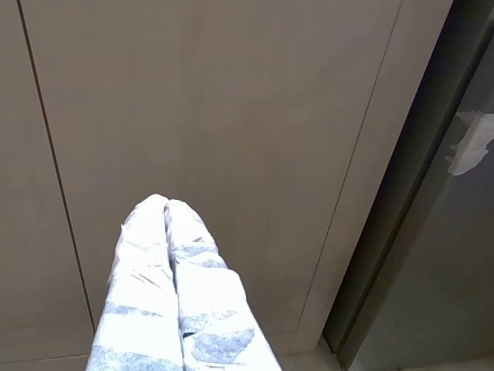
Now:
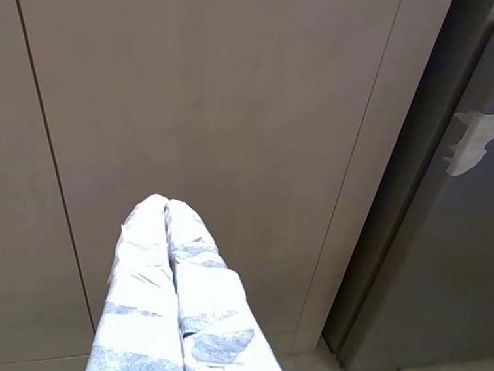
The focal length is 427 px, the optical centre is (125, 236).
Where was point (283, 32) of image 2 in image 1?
[284, 32]
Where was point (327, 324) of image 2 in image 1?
[327, 324]
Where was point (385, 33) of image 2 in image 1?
[386, 34]
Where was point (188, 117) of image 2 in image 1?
[188, 118]
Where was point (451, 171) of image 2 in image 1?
[452, 171]
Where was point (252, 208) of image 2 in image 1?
[252, 208]
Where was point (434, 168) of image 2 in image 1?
[435, 168]
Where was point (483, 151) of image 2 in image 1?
[485, 151]
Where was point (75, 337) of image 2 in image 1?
[76, 337]
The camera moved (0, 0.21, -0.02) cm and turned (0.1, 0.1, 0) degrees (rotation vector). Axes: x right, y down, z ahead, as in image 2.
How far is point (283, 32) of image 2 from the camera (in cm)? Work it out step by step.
Same point in image 1: (284, 32)
Lens distortion: small
Without the rotation = (284, 32) rotated by (-0.1, -0.1, 0) degrees = (283, 33)
Shift in y = 33 - 32 = 1 px, too small to triangulate
Depth: about 53.0 cm
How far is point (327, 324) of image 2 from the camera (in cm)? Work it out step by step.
Same point in image 1: (327, 324)
Lens distortion: small
Without the rotation = (327, 324) rotated by (-0.1, -0.1, 0) degrees = (326, 325)
Shift in x = 326 - 327 = -1 px, too small to triangulate
Depth: about 100.7 cm
